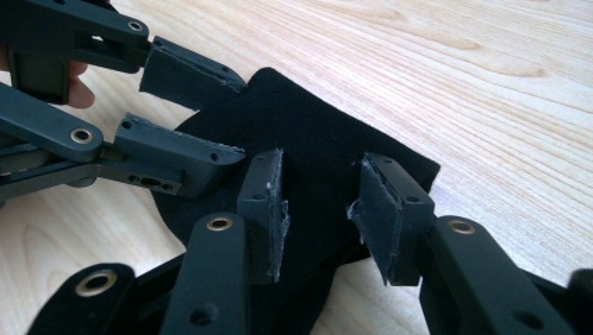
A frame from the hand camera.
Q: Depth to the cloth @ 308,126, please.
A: ~11.6 cm
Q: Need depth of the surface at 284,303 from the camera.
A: ~9.1 cm
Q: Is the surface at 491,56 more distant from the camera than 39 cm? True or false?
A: False
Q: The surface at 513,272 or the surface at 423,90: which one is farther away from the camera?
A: The surface at 423,90
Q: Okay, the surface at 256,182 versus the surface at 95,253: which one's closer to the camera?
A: The surface at 256,182
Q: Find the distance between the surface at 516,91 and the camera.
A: ~14.8 cm
